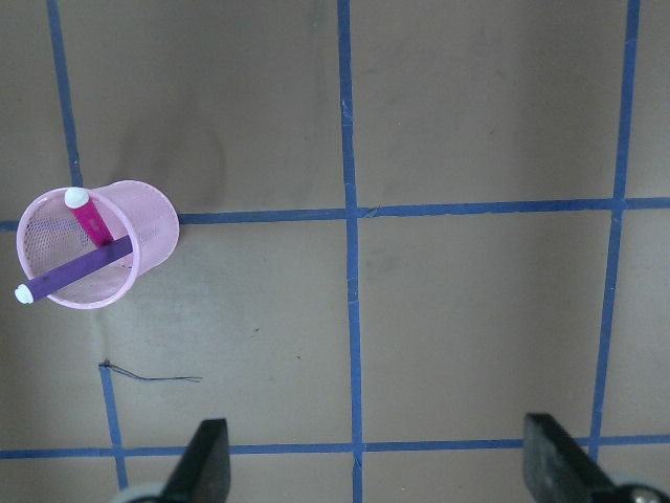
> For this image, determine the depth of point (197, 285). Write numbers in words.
eighteen inches
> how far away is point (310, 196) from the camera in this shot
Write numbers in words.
seventeen inches
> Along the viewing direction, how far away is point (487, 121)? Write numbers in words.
seventeen inches
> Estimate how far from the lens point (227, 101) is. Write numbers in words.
seventeen inches
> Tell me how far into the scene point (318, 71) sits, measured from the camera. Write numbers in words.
sixteen inches
